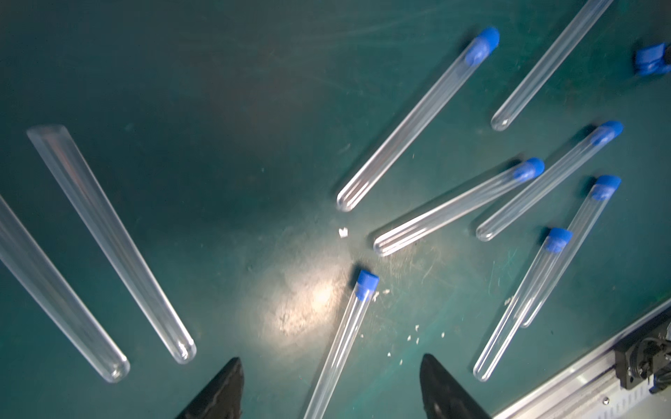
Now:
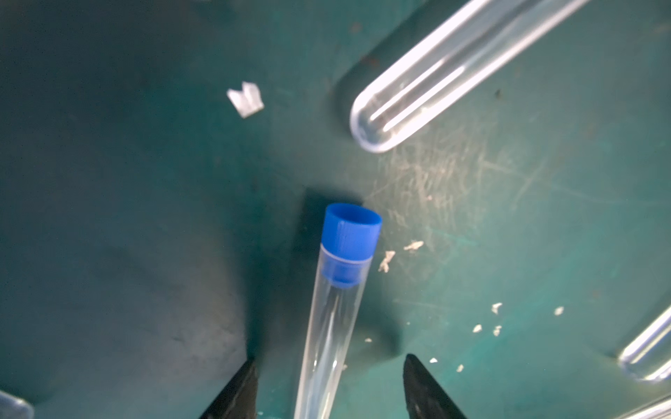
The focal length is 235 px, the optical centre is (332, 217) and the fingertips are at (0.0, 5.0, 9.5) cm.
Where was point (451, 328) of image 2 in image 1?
[398, 337]
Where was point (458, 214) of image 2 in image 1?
[403, 281]
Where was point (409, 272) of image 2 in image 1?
[383, 303]
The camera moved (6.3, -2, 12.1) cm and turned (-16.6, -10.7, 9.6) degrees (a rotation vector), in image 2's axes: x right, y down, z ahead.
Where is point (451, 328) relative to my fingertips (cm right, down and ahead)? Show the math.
In image 1: (398, 337)
Lens distortion: small, but non-square pixels can throw off triangulation
Depth by eye ≈ 10.2 cm
Right of the camera ≈ 5.2 cm
Down from the camera ≈ 4.5 cm
From the fingertips = (right, down, depth) - fingertips = (5.2, 4.5, 10.2) - (0.0, 5.0, 9.5) = (5.2, -0.5, 0.7) cm
Is that point where the fingertips would close? no
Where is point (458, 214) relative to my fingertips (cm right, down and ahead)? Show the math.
In image 1: (403, 281)
Lens distortion: small, but non-square pixels can throw off triangulation
Depth by eye ≈ 7.7 cm
Right of the camera = (x - centre x) × depth / focal length = (458 - 332) × 7.7 / 235 = 4.1 cm
Down from the camera = (y - centre y) × depth / focal length = (214 - 217) × 7.7 / 235 = -0.1 cm
From the fingertips = (right, down, depth) - fingertips = (4.1, -0.1, 7.7) - (0.0, 5.0, 9.5) = (4.1, -5.1, -1.8) cm
Is that point where the fingertips would close? no
